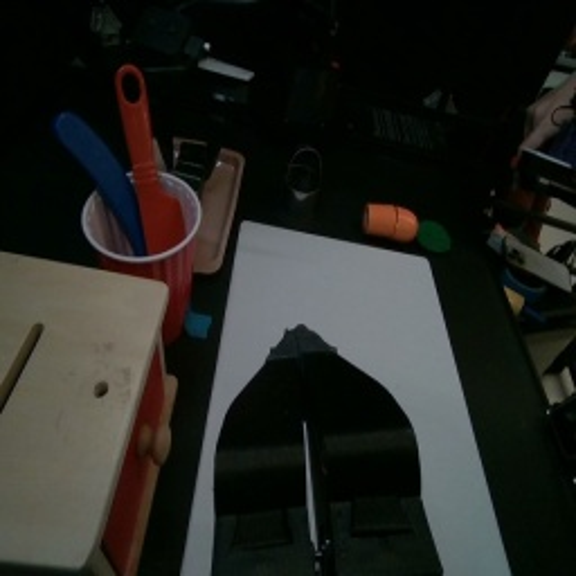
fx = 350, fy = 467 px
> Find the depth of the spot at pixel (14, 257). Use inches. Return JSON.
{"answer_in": 9.5}
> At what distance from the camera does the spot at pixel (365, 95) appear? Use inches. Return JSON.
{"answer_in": 29.5}
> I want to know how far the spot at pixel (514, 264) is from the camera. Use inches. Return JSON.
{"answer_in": 29.0}
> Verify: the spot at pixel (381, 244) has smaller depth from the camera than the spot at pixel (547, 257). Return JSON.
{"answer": true}
